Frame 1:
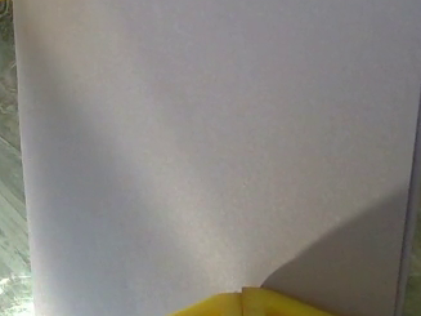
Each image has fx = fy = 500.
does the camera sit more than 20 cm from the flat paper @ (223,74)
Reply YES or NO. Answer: NO
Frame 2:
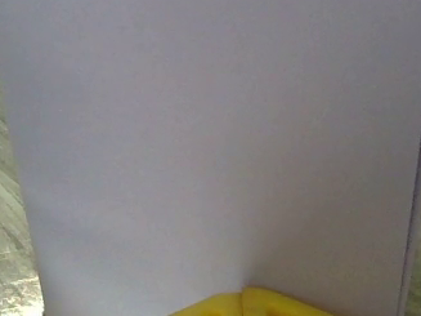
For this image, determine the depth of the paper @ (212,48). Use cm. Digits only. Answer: 8.2
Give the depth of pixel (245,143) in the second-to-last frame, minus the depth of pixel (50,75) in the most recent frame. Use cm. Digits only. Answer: -2.9
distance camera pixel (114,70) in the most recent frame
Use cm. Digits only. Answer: 9.9
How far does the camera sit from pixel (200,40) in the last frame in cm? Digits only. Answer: 8.3
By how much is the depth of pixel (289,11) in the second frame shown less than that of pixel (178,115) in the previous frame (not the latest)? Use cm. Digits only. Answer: 2.3
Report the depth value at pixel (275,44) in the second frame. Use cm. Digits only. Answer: 7.4
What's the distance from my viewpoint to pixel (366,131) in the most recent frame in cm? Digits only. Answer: 6.9
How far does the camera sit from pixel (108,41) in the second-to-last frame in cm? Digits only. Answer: 10.0
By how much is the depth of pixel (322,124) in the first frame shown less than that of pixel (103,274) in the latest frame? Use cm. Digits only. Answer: 5.2
